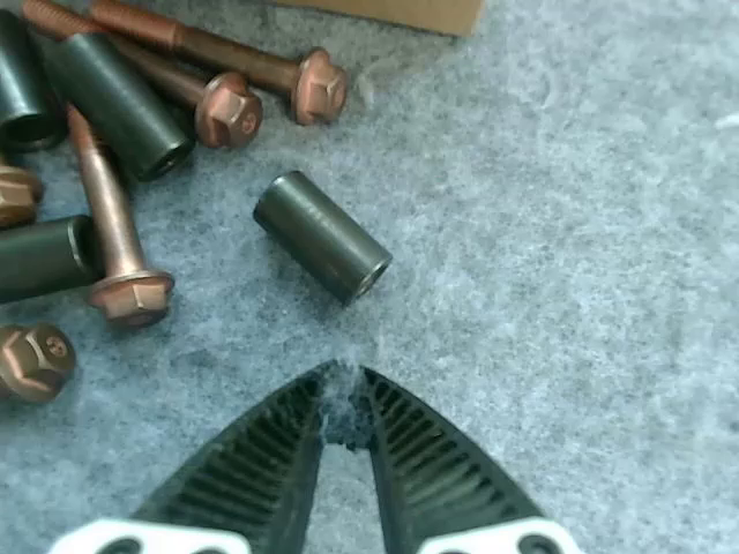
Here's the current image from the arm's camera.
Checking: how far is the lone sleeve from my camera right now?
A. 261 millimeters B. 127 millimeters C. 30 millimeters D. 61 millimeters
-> B
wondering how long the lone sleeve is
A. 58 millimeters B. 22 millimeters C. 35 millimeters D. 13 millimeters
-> C
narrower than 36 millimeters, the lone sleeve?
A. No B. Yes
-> B
